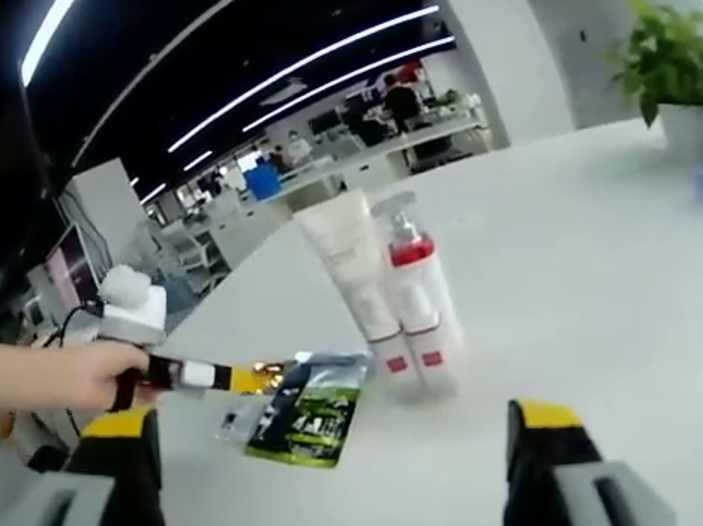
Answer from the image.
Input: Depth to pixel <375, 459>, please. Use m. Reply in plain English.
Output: The depth of pixel <375, 459> is 0.22 meters.
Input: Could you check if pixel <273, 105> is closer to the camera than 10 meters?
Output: yep
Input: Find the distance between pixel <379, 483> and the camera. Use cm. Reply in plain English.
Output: The camera is separated from pixel <379, 483> by 20 centimeters.
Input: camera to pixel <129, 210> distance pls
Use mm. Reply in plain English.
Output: The camera sees pixel <129, 210> at a depth of 3777 millimeters.
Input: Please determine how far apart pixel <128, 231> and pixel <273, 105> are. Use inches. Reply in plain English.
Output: Measured point to point, pixel <128, 231> and pixel <273, 105> are 131 inches apart.
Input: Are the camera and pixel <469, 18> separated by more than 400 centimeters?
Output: nope
